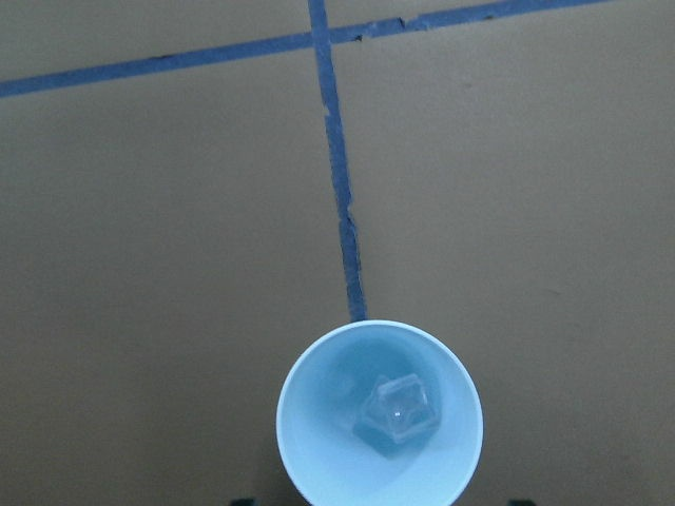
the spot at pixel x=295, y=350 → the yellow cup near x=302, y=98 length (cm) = not in this picture
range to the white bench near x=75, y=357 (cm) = not visible
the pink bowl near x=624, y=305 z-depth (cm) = no pink bowl in this image
